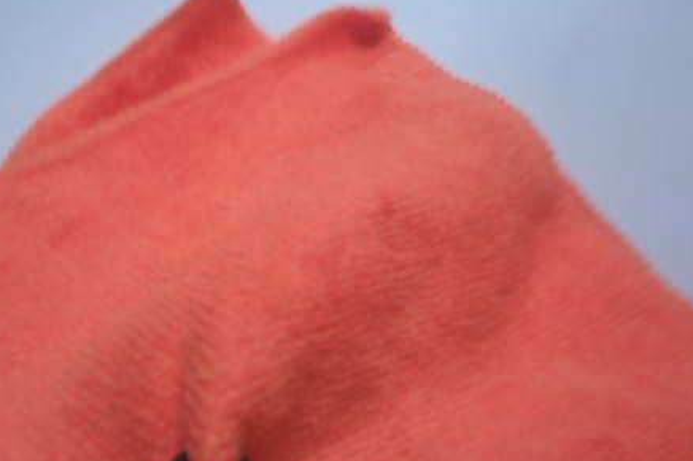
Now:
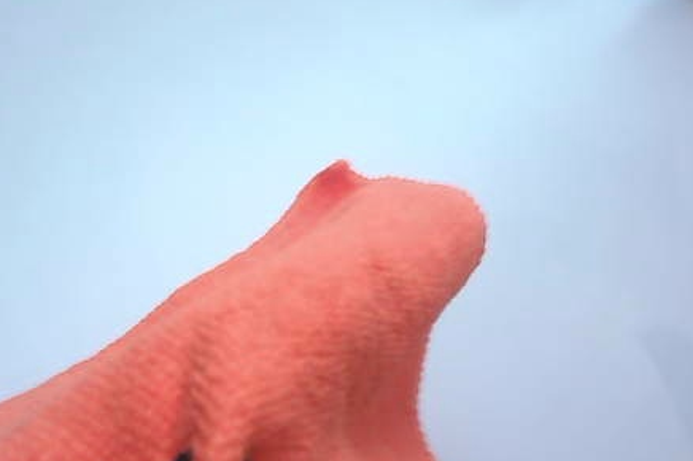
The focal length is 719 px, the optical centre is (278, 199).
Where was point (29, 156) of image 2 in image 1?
out of view
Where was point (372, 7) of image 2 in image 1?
out of view
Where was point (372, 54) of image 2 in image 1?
out of view
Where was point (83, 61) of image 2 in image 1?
out of view
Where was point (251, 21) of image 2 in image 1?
out of view
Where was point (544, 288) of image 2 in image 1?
out of view
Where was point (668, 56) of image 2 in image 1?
out of view
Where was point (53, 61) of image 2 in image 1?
out of view
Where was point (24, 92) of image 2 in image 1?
out of view
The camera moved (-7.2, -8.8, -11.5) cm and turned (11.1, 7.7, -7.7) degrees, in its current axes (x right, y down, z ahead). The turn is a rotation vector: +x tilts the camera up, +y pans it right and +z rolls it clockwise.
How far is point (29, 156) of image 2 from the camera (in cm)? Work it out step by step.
In image 1: out of view, so can't triangulate
Depth: about 36.2 cm
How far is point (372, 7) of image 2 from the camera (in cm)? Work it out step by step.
In image 1: out of view, so can't triangulate
Depth: about 52.2 cm
